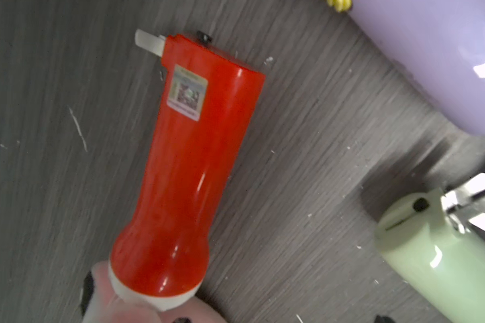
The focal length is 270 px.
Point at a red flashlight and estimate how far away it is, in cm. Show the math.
Position in the image: (159, 256)
Edges: (171, 307), (202, 33)
Size in the image = sqrt((202 - 171)^2 + (307 - 33)^2) = 276 px
Physical size ≈ 12.1 cm
Depth = focal length * physical size / size in the image = 270 * 12.1 / 276 = 11.8 cm
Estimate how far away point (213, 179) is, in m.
0.12
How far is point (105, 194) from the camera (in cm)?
16.2
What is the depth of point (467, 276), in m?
0.11
